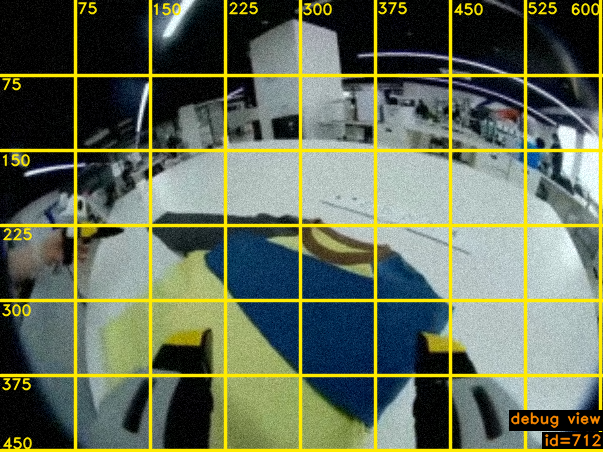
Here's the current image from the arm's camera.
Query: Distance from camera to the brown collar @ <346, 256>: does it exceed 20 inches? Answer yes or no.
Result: no
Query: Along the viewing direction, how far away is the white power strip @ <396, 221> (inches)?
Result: around 12.5 inches
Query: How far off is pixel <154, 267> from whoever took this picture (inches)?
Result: around 11.0 inches
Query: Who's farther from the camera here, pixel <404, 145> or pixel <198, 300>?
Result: pixel <404, 145>
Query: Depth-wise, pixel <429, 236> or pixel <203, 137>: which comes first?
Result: pixel <429, 236>
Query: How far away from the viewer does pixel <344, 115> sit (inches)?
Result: around 76.8 inches
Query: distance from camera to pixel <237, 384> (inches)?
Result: around 5.3 inches
